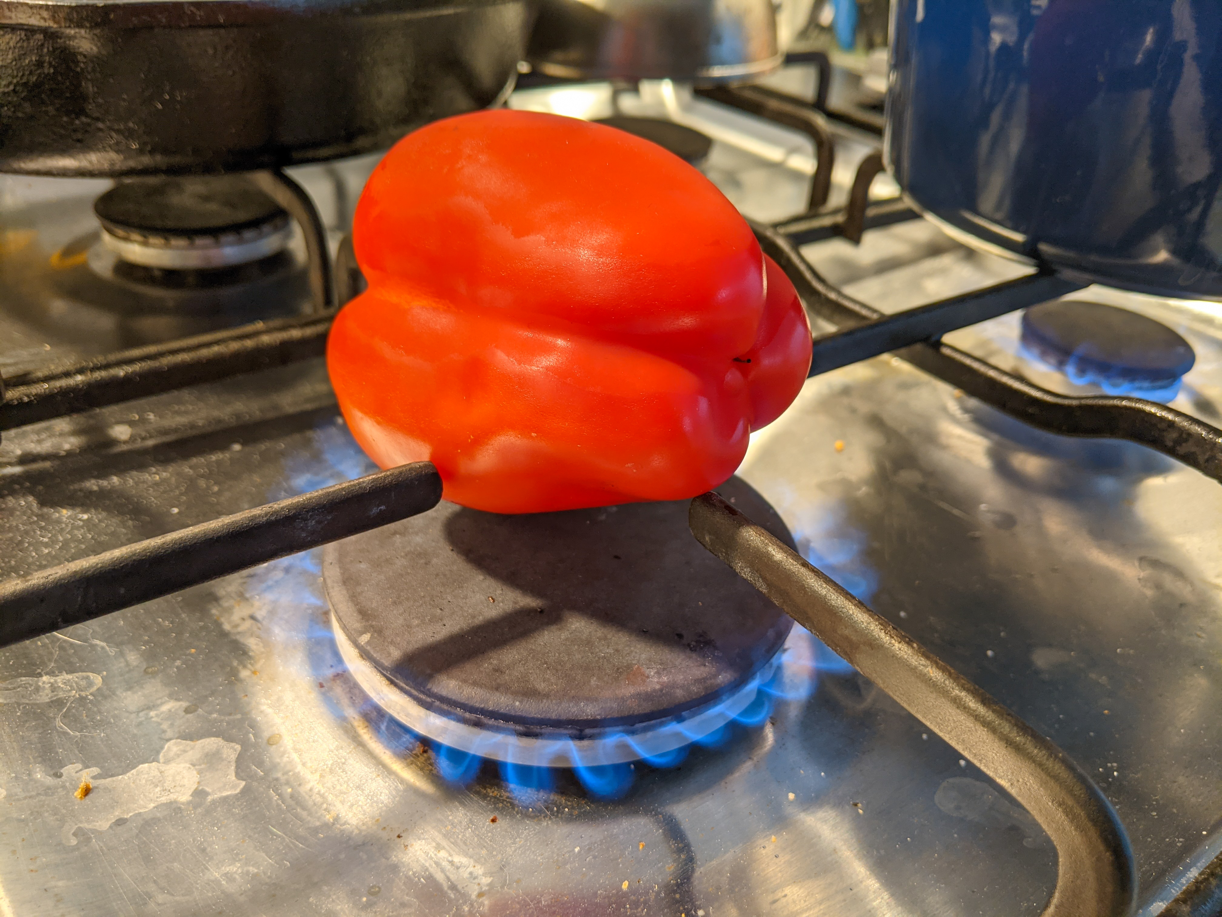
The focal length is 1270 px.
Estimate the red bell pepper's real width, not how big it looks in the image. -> About 3.2 inches
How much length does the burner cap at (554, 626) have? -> About 3.7 inches
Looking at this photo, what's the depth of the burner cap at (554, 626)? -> About 10.3 inches
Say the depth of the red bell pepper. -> About 10.1 inches
